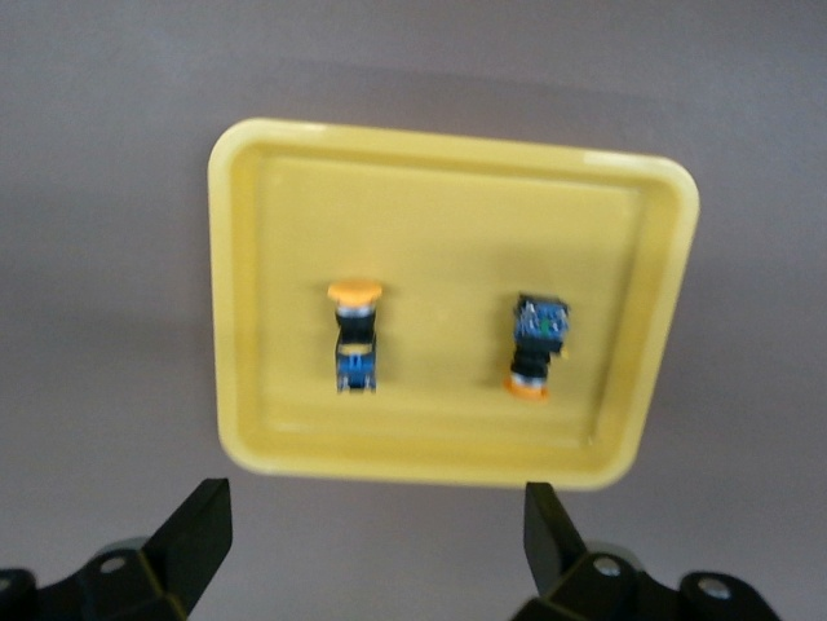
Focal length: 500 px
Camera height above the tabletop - 0.367 meters
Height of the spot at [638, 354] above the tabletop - 0.017 meters
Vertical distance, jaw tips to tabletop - 0.229 meters
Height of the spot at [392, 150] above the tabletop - 0.020 meters
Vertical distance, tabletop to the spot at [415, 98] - 0.000 meters
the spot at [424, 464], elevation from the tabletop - 0.017 meters
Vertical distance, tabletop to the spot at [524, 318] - 0.022 meters
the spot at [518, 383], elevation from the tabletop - 0.025 meters
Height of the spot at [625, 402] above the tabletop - 0.017 meters
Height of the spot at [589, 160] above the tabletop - 0.020 meters
